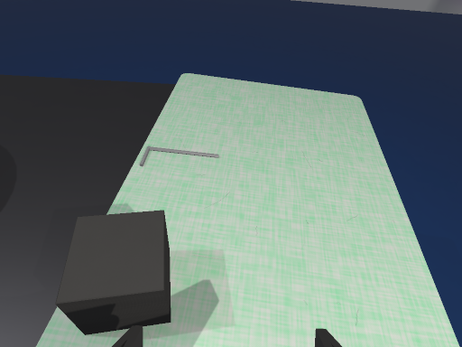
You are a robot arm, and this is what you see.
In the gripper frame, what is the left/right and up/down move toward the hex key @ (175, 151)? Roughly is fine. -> Shift 2in left and 3in up.
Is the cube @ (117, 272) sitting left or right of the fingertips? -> Left, judging by the image.
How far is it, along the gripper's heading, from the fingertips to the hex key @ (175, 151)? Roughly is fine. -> The hex key @ (175, 151) is 7in ahead.
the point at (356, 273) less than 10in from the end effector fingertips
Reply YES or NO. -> YES
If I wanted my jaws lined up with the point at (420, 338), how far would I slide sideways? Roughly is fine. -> Looks like 5in right.
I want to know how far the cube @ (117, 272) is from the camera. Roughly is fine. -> Around 6in.
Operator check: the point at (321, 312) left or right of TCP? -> From what I can see, right.
